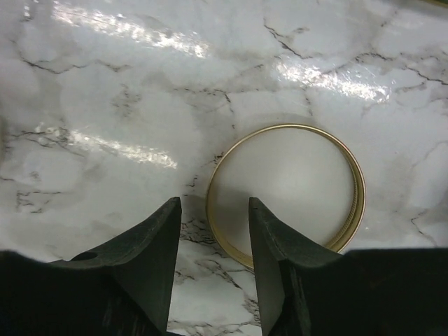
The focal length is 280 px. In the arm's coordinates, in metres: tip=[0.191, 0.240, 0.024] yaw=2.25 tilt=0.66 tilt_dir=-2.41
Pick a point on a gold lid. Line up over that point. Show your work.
Gold lid: pixel (287, 193)
Spot straight below the gripper: (215, 200)
Offset right in the image ~ 0.040 m
Offset up in the image ~ 0.004 m
Image right, in the arm's axes = (cos(yaw), sin(yaw)) = (cos(2.25), sin(2.25)) = (-0.628, 0.778)
Image up, in the arm's axes = (-sin(yaw), cos(yaw)) = (-0.778, -0.628)
Move = offset right * image right + offset up * image up = 0.040 * (-0.628, 0.778) + 0.004 * (-0.778, -0.628) = (-0.028, 0.029) m
Target = tip + move = (0.191, 0.240) + (-0.028, 0.029) = (0.163, 0.269) m
Length of the move = sqrt((-0.028)**2 + 0.029**2) = 0.040 m
Lined up already (within 0.02 m)? 0.040 >= 0.02, so no
